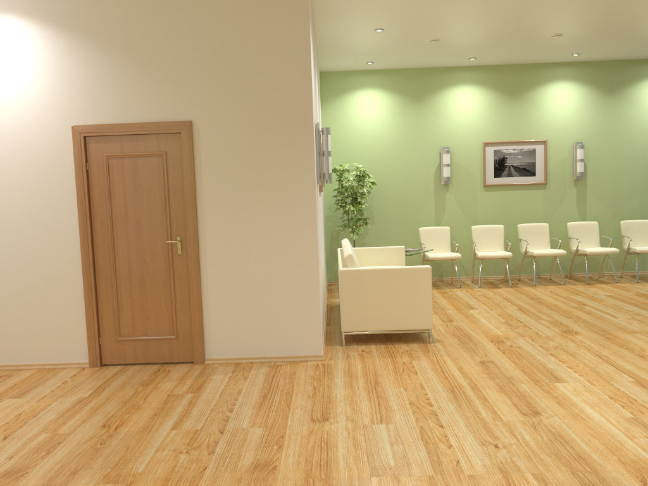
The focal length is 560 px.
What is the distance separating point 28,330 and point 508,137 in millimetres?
7120

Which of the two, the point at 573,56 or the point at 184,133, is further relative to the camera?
the point at 573,56

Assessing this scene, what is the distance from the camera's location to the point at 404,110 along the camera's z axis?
28.8 feet

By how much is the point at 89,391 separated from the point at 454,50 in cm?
620

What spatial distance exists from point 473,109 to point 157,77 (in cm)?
552

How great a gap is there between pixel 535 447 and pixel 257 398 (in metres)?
1.90

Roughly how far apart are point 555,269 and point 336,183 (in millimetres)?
3752

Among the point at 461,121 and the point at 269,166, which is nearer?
the point at 269,166

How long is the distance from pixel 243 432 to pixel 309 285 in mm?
1659

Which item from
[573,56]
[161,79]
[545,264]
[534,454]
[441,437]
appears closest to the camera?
[534,454]

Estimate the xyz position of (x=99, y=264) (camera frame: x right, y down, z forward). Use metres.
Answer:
(-1.96, 0.19, 4.92)

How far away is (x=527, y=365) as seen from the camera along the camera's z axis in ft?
15.1

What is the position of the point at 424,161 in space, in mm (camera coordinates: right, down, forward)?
(1589, -1281, 8837)

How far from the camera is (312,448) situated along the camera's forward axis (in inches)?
127

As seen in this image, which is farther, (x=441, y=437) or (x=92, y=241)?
(x=92, y=241)

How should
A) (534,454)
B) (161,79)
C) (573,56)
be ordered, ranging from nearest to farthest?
(534,454), (161,79), (573,56)

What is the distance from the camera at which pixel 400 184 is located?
8869 mm

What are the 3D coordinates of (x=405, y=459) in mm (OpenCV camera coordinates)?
(445, 1184, 3074)

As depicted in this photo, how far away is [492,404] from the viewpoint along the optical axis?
381 centimetres

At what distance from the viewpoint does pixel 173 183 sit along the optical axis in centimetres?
484

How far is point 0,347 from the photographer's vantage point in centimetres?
499

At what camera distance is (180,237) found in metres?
4.88

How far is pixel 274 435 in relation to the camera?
3.44 metres
